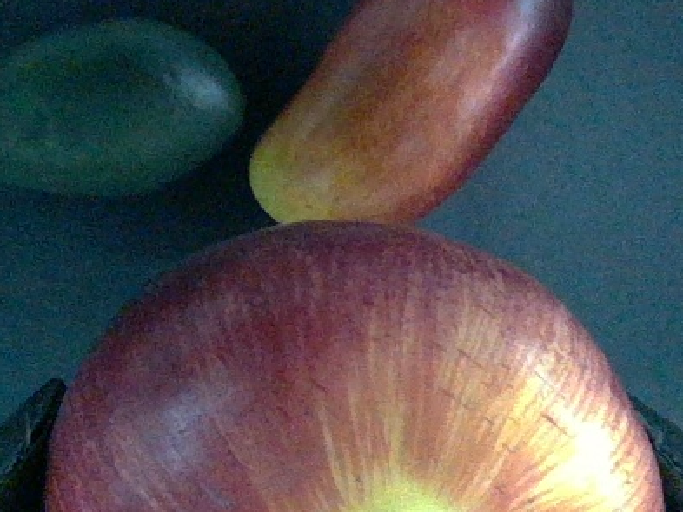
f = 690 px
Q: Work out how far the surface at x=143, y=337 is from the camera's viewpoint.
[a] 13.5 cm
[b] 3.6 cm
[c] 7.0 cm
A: c
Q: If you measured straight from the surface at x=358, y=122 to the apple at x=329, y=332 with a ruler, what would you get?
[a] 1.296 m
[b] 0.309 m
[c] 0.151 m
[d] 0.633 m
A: c
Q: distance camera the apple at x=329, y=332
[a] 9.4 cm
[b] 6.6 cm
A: b
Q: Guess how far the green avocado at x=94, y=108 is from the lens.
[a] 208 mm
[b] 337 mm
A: a
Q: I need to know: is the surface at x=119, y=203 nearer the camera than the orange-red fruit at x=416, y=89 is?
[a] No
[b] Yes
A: a
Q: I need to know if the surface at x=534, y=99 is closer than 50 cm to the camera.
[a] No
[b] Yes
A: b
